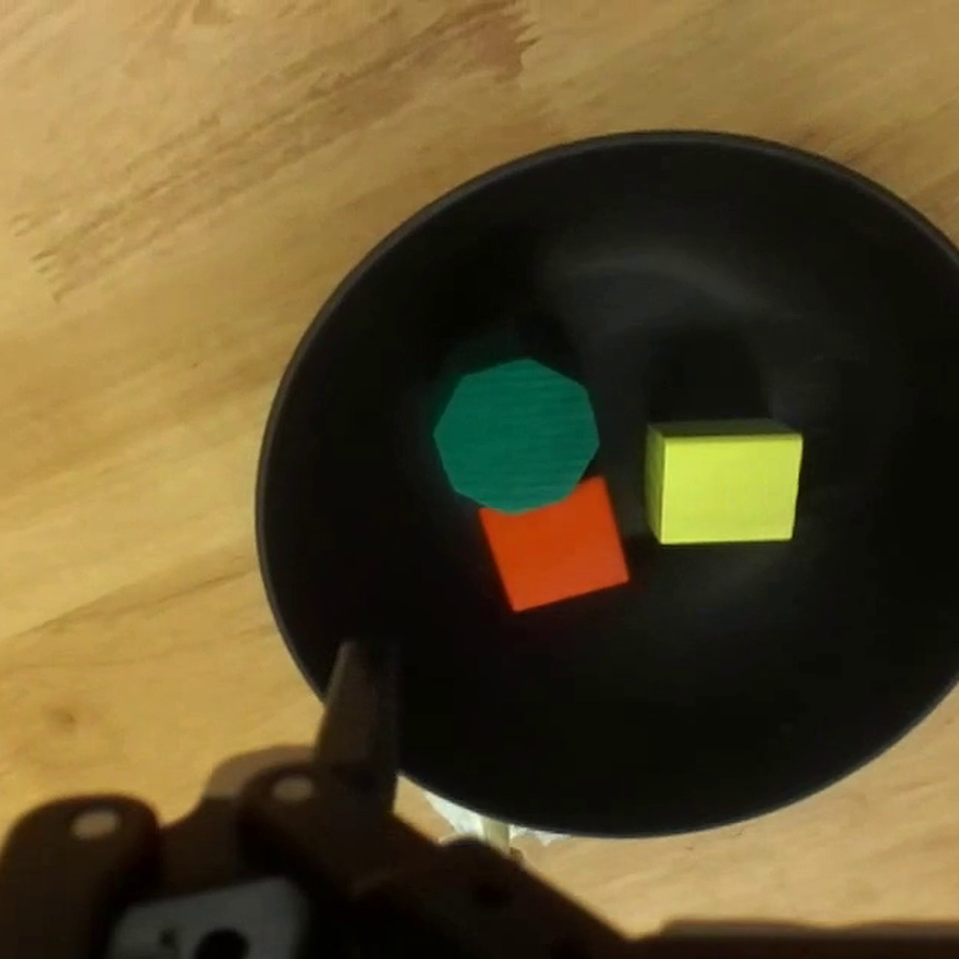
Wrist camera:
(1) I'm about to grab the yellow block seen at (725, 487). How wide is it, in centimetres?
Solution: roughly 3.8 centimetres
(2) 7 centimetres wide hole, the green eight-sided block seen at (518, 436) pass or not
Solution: Yes.
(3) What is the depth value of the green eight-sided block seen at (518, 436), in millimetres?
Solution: The depth is 262 millimetres.
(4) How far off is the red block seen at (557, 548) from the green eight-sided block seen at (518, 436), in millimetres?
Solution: That's roughly 38 millimetres.
